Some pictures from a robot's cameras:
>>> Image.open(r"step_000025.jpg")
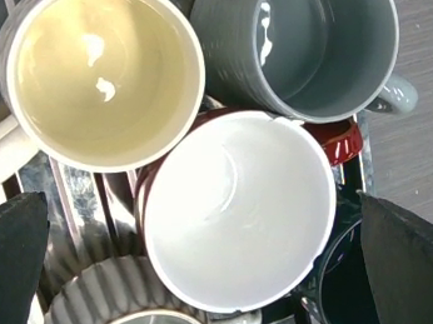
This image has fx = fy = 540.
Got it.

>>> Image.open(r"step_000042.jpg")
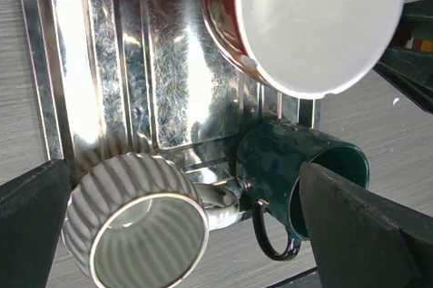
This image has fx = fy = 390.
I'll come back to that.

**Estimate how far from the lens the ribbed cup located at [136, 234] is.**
320 millimetres.

